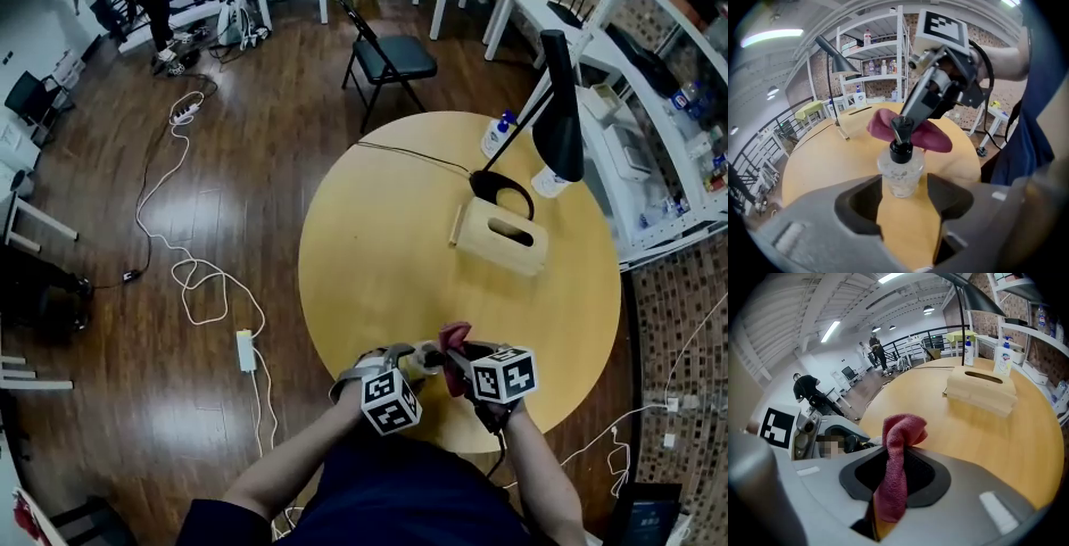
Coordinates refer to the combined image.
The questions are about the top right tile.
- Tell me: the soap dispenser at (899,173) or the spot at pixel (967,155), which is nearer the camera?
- The soap dispenser at (899,173).
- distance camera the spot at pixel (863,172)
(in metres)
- About 0.195 m.
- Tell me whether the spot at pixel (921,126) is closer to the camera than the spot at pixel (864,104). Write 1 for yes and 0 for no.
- 1
